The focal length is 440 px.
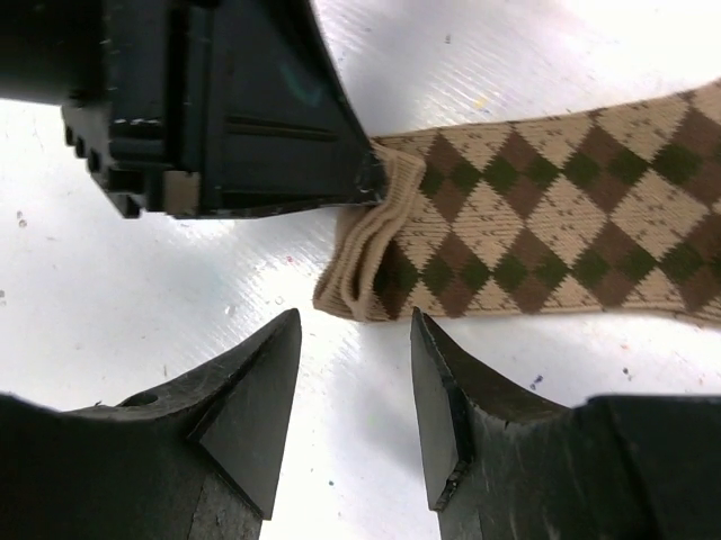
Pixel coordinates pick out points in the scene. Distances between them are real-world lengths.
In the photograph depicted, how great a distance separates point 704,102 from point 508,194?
3.04 inches

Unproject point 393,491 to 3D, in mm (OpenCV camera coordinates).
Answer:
(10, 95, 186)

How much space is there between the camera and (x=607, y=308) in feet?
0.55

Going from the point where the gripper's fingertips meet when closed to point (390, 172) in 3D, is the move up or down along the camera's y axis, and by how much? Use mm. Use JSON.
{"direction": "up", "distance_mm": 57}

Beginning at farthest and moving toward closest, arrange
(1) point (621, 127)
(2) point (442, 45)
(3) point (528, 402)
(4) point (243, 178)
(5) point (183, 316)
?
(5) point (183, 316), (2) point (442, 45), (1) point (621, 127), (4) point (243, 178), (3) point (528, 402)

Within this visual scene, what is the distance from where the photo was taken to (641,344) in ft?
0.55

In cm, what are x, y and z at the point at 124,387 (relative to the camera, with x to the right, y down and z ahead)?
(-12.0, 5.9, 21.5)

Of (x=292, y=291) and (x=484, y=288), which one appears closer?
(x=484, y=288)

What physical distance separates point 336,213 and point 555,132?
9.5cm

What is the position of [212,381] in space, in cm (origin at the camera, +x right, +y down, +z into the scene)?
(-3.1, 2.2, 8.6)

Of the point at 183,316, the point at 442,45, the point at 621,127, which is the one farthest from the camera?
the point at 183,316

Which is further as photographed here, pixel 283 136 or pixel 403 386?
pixel 403 386

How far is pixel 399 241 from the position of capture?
0.18 metres

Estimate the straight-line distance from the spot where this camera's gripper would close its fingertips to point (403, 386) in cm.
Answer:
5.3

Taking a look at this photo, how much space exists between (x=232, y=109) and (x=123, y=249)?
0.14 meters

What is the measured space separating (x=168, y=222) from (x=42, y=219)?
2.95 inches

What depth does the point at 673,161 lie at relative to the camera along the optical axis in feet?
0.53

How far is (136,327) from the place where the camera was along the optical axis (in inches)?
8.43

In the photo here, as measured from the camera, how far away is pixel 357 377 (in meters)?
0.19

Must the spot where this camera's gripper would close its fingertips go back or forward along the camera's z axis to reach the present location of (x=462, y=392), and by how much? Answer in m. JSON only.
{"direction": "back", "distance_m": 0.068}

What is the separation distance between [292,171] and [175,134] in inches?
1.76

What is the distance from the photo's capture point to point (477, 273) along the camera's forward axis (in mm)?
177

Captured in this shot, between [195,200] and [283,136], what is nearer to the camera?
[195,200]

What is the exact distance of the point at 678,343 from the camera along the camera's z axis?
6.53 inches

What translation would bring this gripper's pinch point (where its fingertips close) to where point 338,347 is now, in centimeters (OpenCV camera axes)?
(-0.8, 1.6, 4.4)

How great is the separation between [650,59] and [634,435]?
19.0 centimetres

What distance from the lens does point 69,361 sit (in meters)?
0.22
